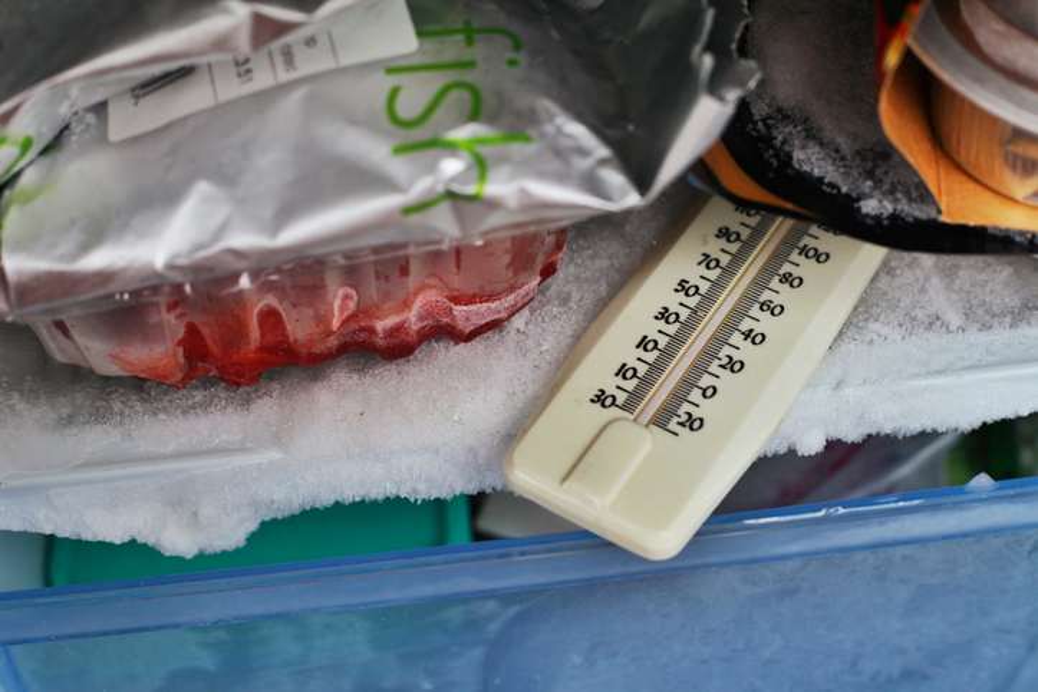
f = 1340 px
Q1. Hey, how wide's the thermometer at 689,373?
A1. My estimate is 5.4 centimetres.

